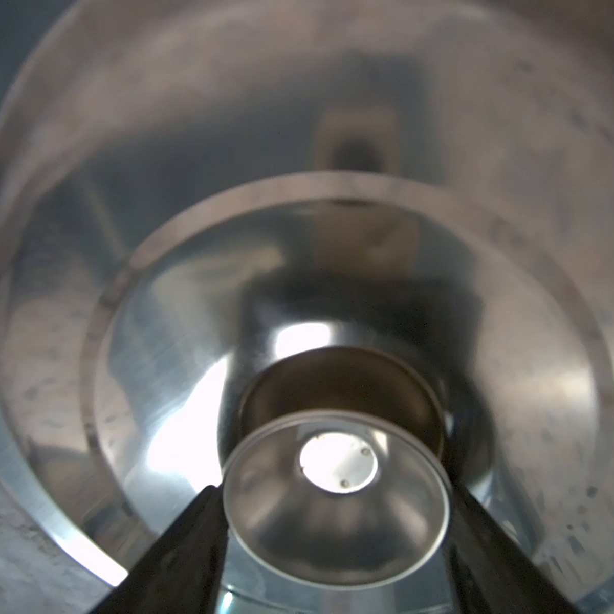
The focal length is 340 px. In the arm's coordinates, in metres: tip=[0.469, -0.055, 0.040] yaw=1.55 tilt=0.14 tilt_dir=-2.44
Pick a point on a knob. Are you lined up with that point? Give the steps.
Knob: pixel (335, 526)
Where the gripper would land: (337, 496)
Error right in the picture ≈ 0.000 m
Error up in the picture ≈ -0.007 m
Picture right, in the arm's axes = (cos(yaw), sin(yaw)) = (cos(1.55), sin(1.55)) = (0.021, 1.000)
Picture up, in the arm's axes = (-sin(yaw), cos(yaw)) = (-1.000, 0.021)
Move = error right * picture right + error up * picture up = 0.000 * (0.021, 1.000) + (-0.007) * (-1.000, 0.021) = (0.007, 0.000) m
Goal = tip + move = (0.469, -0.055) + (0.007, 0.000) = (0.476, -0.055) m
Length of the move = sqrt(0.007^2 + 0.000^2) = 0.007 m
Lined up (within 0.02 m)? 0.007 < 0.02, so yes
